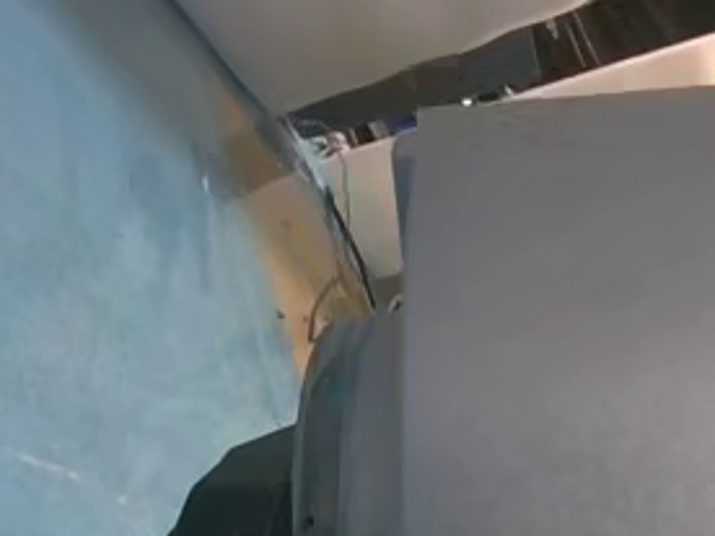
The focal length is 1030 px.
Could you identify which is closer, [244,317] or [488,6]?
[244,317]

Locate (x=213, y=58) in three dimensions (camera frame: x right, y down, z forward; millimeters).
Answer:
(-111, -164, 837)

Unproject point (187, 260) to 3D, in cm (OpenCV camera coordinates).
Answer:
(-8.4, -0.3, 52.4)

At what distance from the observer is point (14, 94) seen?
0.398 meters

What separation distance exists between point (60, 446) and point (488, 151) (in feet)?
0.810

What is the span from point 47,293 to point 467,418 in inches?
11.85

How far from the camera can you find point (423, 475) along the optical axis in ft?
0.198

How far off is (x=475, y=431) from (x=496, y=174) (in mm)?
22

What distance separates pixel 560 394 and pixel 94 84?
466 mm

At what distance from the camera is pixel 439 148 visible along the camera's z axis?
0.079 m

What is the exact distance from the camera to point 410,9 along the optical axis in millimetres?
842

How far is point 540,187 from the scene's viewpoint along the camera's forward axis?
0.073m

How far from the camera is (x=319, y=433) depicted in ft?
0.243

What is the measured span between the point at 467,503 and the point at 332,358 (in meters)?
0.022

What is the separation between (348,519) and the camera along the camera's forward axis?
0.069 metres

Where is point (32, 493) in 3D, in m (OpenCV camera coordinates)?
(-0.084, 0.060, 0.270)

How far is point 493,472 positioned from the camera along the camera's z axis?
0.198 feet

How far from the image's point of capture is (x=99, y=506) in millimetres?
303
